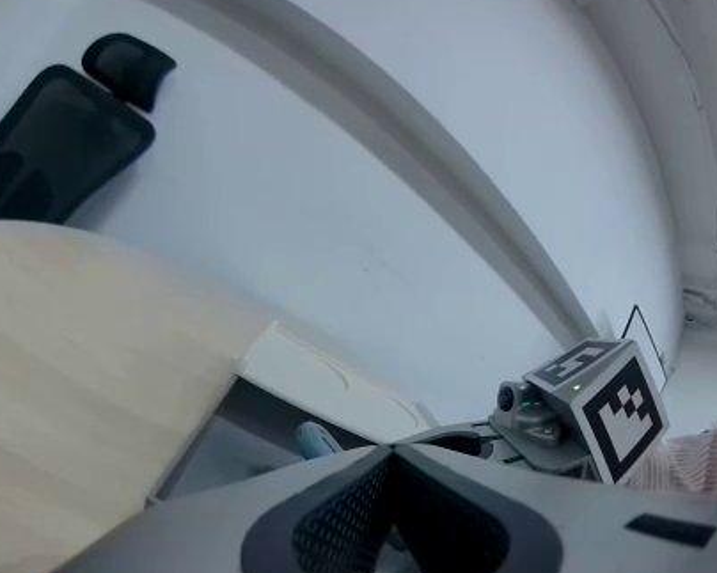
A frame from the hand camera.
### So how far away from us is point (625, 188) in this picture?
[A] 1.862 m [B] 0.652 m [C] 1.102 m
C

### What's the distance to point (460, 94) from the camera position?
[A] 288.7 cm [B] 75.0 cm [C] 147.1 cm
B

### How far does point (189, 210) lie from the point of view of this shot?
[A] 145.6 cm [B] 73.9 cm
B

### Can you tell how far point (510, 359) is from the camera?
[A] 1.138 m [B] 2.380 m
A

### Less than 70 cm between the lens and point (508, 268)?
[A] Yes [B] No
B

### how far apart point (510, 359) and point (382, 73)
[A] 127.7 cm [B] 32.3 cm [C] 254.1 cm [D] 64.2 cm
A

